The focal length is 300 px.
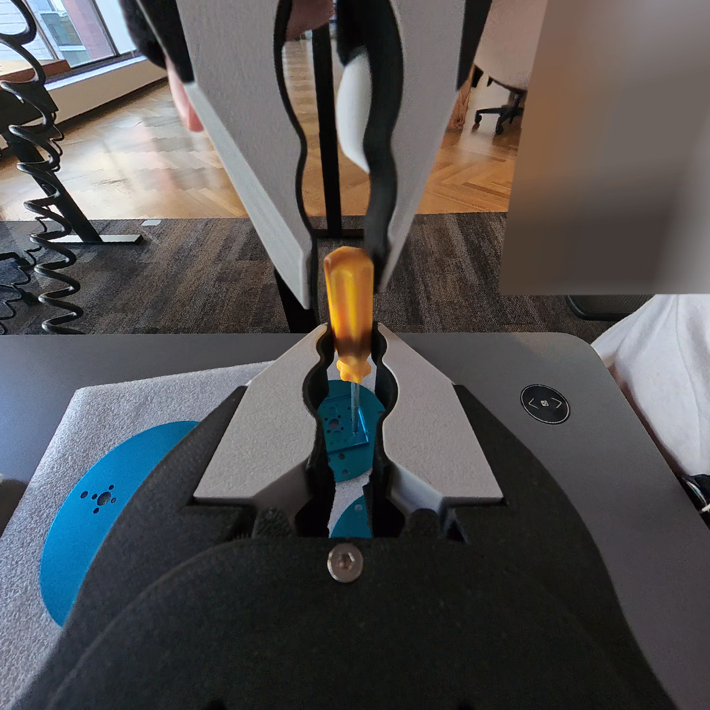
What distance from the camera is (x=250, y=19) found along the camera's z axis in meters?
0.063

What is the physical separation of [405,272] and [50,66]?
1.630 m

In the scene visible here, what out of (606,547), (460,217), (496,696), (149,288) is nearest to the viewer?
(496,696)

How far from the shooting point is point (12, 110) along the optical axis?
1.050 meters

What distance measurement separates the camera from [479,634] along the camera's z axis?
42 millimetres

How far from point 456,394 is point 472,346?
0.638 ft

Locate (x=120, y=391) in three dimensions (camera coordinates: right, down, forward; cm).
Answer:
(-19.5, 3.0, 24.8)

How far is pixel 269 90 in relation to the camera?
0.069 metres

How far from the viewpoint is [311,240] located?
0.296ft

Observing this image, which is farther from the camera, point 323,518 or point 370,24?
point 323,518

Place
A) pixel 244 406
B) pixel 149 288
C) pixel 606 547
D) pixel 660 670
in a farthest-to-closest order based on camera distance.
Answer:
pixel 149 288, pixel 606 547, pixel 660 670, pixel 244 406

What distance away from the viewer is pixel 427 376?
0.099 metres

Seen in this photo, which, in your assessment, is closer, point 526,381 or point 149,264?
point 526,381

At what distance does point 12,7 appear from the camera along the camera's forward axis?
2967 mm

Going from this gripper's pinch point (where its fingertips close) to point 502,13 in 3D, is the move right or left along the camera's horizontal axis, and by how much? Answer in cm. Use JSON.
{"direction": "right", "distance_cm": 9.5}

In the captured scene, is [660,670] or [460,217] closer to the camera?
[660,670]

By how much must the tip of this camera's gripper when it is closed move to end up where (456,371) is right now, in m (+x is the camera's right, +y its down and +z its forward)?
(0.087, 0.029, 0.099)

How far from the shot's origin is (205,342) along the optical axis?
28.3 cm

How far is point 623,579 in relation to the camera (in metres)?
0.162

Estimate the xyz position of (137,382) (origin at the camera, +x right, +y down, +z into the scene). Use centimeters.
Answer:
(-18.5, 2.4, 25.3)

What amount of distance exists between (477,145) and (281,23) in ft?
11.006

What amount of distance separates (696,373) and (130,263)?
2090mm

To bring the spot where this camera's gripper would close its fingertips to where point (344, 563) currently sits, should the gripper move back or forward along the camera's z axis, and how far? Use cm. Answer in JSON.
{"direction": "back", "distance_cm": 10.0}

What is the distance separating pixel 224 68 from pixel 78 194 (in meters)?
3.134

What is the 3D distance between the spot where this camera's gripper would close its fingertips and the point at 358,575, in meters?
0.115

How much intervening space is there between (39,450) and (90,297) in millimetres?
1641

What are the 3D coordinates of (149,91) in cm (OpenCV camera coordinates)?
(-303.5, -390.0, 441.0)
